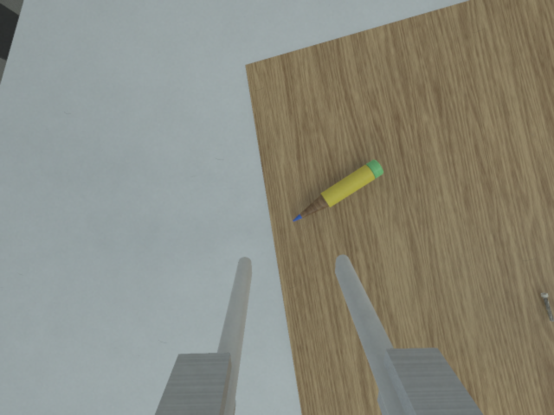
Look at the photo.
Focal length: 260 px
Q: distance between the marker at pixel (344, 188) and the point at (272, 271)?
~11.8 cm
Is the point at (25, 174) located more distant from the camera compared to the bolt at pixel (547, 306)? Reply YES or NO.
YES
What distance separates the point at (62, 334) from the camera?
33.4 cm.
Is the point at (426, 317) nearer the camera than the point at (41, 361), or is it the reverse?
Looks like the point at (426, 317).
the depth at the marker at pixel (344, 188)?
I'd estimate 25.3 cm.
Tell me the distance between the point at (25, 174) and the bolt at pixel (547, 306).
They're about 60.8 cm apart.
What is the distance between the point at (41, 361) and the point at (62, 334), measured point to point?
Straight line: 5.1 cm.
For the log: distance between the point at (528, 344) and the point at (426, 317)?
It comes to 8.6 cm.
